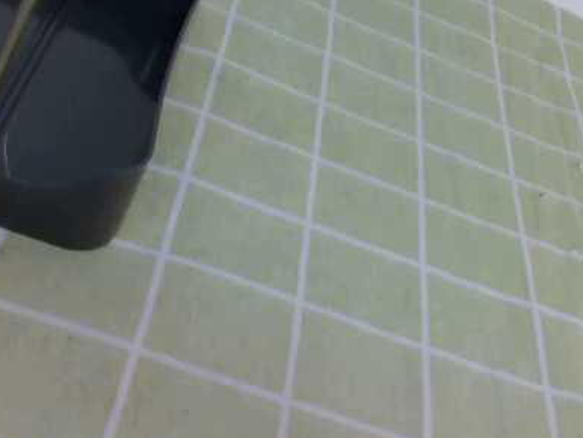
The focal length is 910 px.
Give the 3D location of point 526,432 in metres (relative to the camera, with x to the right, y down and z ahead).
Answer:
(0.080, 0.073, 0.315)

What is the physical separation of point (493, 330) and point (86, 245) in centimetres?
15.3

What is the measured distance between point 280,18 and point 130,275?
6.92 inches

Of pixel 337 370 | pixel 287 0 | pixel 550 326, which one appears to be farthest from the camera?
pixel 287 0

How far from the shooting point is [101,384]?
258 mm

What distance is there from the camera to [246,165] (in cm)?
34.3

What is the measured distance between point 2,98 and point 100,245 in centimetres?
6.8

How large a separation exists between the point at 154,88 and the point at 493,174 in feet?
0.514

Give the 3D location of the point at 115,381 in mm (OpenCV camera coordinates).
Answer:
(-49, 45, 260)

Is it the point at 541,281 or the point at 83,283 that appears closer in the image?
the point at 83,283

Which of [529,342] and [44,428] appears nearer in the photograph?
[44,428]

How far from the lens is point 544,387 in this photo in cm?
33.3

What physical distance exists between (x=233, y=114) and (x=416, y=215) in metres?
0.083

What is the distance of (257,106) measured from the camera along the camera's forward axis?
1.207 ft

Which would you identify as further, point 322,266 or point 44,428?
point 322,266

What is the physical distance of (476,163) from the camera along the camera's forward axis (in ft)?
1.337

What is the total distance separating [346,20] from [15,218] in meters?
0.223

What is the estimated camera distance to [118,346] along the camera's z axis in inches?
10.53

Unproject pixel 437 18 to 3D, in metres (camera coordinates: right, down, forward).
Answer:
(0.077, -0.105, 0.477)

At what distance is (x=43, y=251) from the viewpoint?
0.277 metres

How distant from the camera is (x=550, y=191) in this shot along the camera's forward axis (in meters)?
0.417

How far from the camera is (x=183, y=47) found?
37.2cm

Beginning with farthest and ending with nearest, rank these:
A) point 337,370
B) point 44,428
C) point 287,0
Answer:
point 287,0 > point 337,370 > point 44,428
